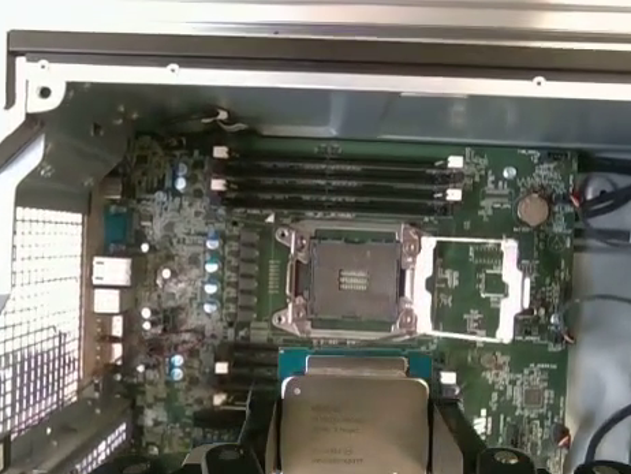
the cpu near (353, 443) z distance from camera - 15.5 centimeters
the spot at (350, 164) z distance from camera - 35.2 centimeters
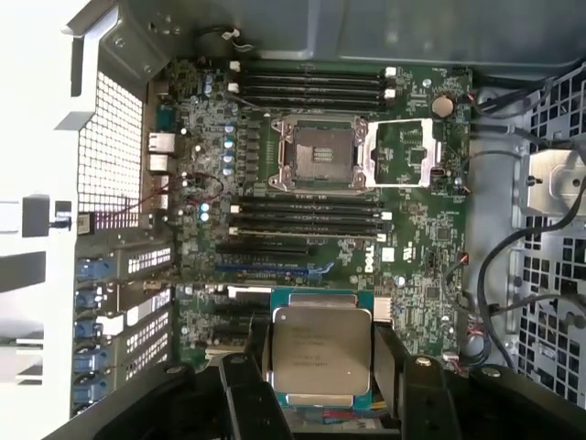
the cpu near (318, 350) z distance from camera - 15.6 centimeters
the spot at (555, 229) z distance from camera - 28.9 centimeters
